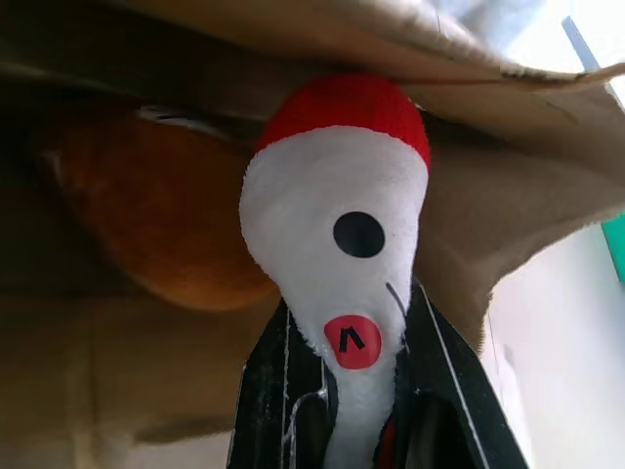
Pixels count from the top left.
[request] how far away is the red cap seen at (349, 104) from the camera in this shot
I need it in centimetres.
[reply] Around 7.5 centimetres
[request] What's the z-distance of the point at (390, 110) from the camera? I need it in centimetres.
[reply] Around 7.7 centimetres
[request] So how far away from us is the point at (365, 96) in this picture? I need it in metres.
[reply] Around 0.077 metres
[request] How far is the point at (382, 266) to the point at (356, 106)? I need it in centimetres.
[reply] Around 3.2 centimetres
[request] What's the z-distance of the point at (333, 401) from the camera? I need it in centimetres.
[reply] Around 6.3 centimetres
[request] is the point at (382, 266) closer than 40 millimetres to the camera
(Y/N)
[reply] N
